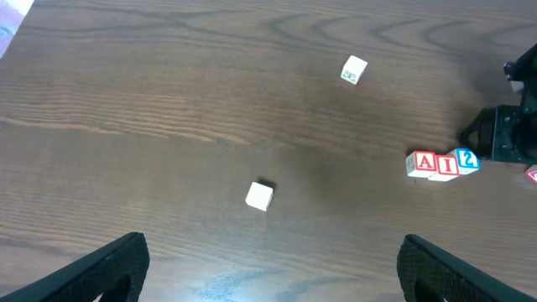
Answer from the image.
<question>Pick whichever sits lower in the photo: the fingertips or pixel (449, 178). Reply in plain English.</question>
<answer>The fingertips are lower in the photo.</answer>
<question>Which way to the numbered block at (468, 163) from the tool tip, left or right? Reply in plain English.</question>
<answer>Right, judging by the image.</answer>
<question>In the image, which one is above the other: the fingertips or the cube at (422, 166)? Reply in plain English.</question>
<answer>In the image, the cube at (422, 166) is above the fingertips.</answer>
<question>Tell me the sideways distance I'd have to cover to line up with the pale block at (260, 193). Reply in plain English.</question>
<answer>Something like 1.4cm to the left.</answer>
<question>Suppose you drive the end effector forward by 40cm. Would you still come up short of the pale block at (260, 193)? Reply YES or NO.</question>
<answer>NO</answer>
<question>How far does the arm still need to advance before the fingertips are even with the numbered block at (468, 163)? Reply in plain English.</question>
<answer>Still 26.7cm.</answer>
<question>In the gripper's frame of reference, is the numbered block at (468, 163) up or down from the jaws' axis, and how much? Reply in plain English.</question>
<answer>The gripper should go 11.2cm down.</answer>
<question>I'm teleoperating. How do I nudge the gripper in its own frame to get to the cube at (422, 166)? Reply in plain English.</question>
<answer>You'd move 21.6cm to the right, 11.7cm down and 26.7cm forward.</answer>
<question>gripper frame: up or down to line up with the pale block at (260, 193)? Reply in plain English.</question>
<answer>It's down.</answer>
